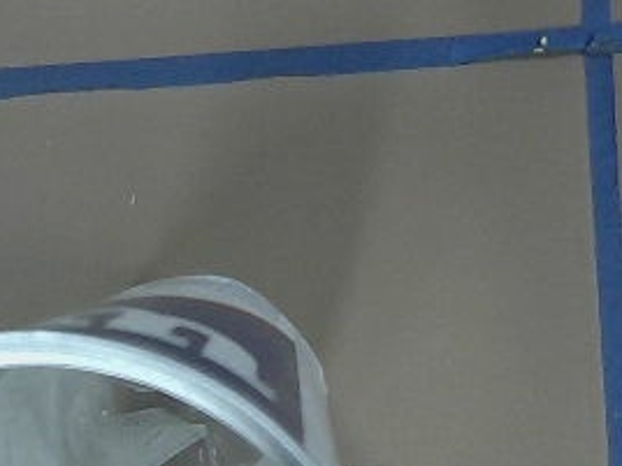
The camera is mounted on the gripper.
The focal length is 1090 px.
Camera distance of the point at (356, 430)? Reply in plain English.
Along the camera's viewing axis, the point at (356, 430) is 352 mm out.

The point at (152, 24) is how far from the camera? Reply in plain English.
The camera is separated from the point at (152, 24) by 340 mm.

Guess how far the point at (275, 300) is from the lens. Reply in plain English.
The camera's distance to the point at (275, 300) comes out to 347 mm.

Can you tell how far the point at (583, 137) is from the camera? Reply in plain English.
Seen from the camera, the point at (583, 137) lies at a depth of 361 mm.

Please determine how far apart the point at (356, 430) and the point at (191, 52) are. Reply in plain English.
From the point at (356, 430) to the point at (191, 52) it is 132 mm.

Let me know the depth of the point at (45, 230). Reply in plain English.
Measured from the camera, the point at (45, 230) is 336 mm away.

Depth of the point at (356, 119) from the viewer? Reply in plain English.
The point at (356, 119) lies at roughly 350 mm from the camera.

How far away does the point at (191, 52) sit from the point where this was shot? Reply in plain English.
In this image, the depth of the point at (191, 52) is roughly 342 mm.

